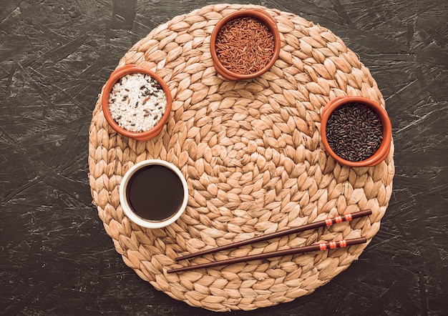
The woven round placemat is approximately 35.5 cm in width.
In real life, the wooden chopstick at pixel (275, 254) is about 23.4 cm long.
A grasp on the white ceramic bowl at pixel (132, 211) requires a jaw opening of about 7.6 cm.
From the image, the width of the terracotta bowl at pixel (106, 109) is estimated at 7.7 cm.
